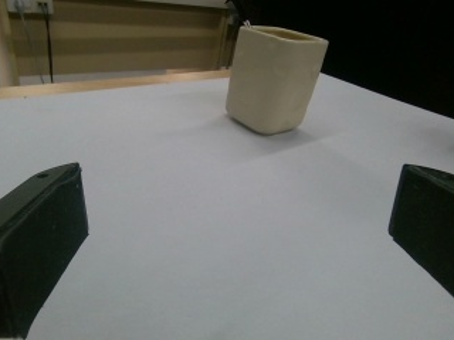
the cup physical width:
0.10 meters
